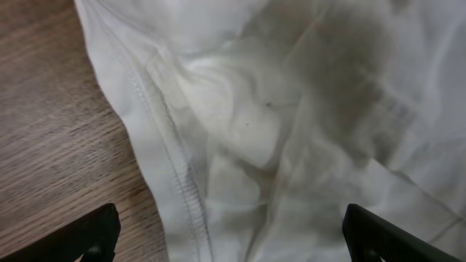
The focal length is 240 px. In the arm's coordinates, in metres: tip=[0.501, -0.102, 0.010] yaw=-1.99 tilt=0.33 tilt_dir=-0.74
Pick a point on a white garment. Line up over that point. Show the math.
White garment: pixel (285, 99)
Where the gripper would land: (227, 195)
Error right in the picture ≈ 0.026 m
Error up in the picture ≈ 0.047 m
Picture right, in the arm's axes = (cos(yaw), sin(yaw)) = (cos(-1.99), sin(-1.99)) = (-0.407, -0.913)
Picture up, in the arm's axes = (-sin(yaw), cos(yaw)) = (0.913, -0.407)
Move = error right * picture right + error up * picture up = 0.026 * (-0.407, -0.913) + 0.047 * (0.913, -0.407) = (0.032, -0.043) m
Target = tip + move = (0.501, -0.102) + (0.032, -0.043) = (0.533, -0.145) m
Distance to move = sqrt(0.032^2 + (-0.043)^2) = 0.054 m
Lined up before the move (within 0.02 m)? 0.054 >= 0.02, so no
